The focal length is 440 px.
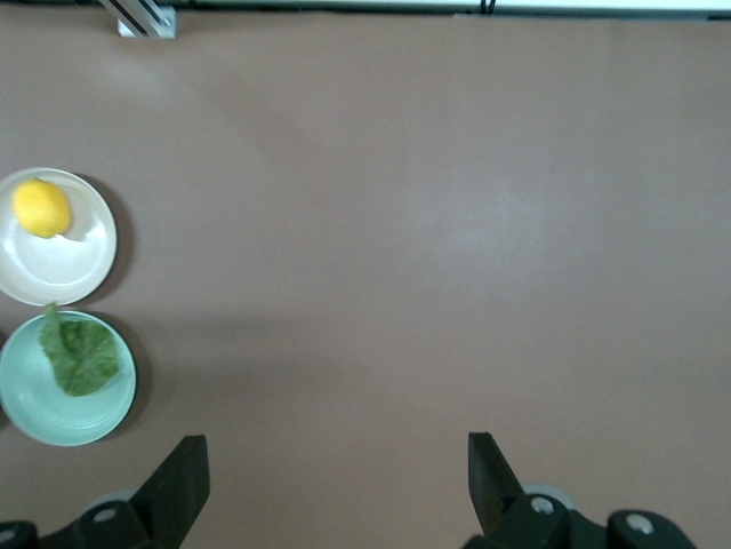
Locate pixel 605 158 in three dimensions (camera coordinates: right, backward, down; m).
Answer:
(0.353, -0.652, -0.175)

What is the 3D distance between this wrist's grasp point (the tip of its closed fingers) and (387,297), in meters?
0.50

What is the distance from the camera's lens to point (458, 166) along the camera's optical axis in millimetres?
653

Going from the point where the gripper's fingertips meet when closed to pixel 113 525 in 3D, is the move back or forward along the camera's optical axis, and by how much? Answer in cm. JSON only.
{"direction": "back", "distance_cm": 6.6}

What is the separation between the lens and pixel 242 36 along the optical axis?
64.5 centimetres

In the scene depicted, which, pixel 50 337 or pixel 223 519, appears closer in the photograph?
pixel 50 337

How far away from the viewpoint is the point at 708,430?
671 millimetres

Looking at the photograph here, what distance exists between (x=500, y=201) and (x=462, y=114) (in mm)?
140

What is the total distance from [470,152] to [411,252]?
0.558ft

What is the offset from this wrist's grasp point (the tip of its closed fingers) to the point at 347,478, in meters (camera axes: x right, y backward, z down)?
(-0.020, -0.513, 0.251)

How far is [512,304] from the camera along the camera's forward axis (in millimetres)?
663

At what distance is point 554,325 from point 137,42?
749 mm

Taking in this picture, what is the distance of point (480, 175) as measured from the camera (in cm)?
65.4

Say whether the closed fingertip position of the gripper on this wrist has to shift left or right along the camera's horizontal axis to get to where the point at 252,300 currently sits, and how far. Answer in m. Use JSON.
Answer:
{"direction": "left", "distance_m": 0.162}

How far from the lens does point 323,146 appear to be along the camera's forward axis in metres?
0.65

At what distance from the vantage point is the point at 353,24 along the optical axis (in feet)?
2.11

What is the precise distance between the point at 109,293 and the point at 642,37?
880 millimetres

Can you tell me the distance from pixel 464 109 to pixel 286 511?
66.8 centimetres

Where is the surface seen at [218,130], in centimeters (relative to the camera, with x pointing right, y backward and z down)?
(-22.1, -65.2, -21.5)

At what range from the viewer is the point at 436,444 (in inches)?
26.54

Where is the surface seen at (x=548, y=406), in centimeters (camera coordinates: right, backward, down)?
(27.5, -67.0, 19.8)

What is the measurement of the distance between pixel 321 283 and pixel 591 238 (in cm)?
40.9

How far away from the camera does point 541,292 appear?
66.2 centimetres
